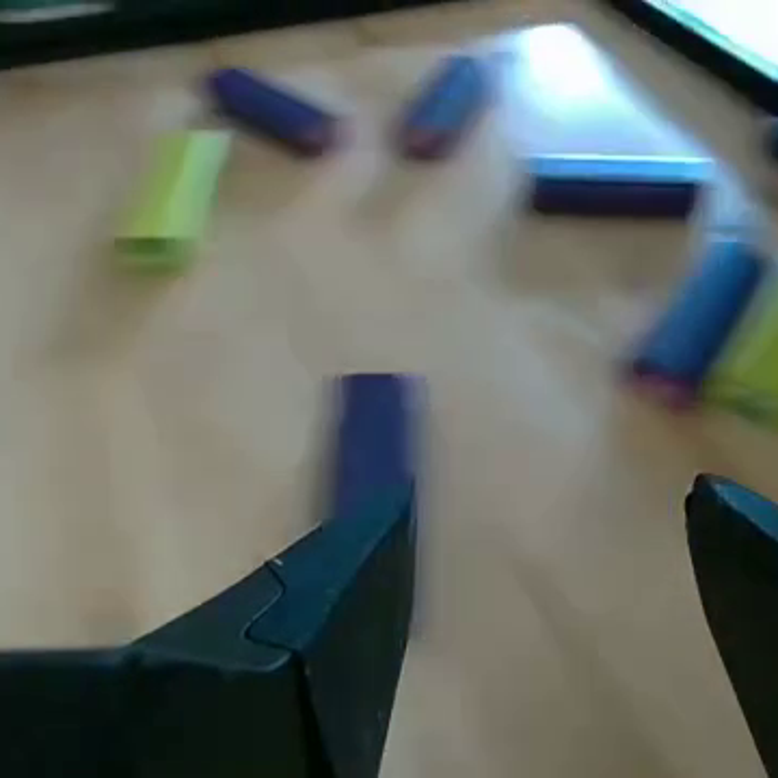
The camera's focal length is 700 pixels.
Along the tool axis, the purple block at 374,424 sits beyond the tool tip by 0.083 m.
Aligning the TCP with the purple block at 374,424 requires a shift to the left.
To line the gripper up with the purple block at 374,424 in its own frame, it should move 0.044 m left and 0.021 m down.
